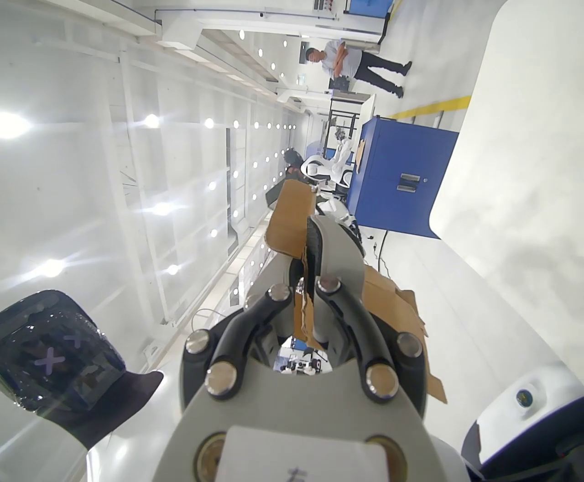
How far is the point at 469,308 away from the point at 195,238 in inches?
186.50

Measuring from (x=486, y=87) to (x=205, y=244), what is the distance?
5302 millimetres

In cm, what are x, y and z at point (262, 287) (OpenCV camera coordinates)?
(-1.8, 2.6, 9.6)

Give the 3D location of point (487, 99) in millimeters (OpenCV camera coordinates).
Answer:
(448, -314, 520)

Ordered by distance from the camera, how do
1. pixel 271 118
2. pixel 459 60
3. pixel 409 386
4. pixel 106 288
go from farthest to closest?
pixel 271 118 → pixel 106 288 → pixel 459 60 → pixel 409 386

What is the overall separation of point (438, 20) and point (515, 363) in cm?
331.2

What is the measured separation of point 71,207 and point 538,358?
14.205 ft

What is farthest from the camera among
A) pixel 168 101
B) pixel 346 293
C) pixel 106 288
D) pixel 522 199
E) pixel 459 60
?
pixel 168 101

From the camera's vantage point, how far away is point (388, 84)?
323.5 cm

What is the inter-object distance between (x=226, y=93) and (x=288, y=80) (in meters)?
2.213

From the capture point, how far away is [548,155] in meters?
0.347

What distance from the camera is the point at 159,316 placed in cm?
384.9

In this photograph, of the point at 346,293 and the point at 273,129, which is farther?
the point at 273,129

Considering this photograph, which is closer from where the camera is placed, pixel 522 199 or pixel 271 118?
pixel 522 199

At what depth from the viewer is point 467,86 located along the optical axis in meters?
1.644

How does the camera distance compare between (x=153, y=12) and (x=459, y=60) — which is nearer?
(x=459, y=60)

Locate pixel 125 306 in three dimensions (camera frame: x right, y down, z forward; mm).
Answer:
(-2814, 1234, 3232)

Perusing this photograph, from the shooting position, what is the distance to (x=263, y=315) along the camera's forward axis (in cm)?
7.9

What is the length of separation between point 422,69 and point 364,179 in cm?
239.2

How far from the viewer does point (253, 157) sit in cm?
666.7

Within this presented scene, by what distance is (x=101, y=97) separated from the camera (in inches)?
105.16

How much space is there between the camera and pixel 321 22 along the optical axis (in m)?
3.750

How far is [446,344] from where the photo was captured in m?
1.492
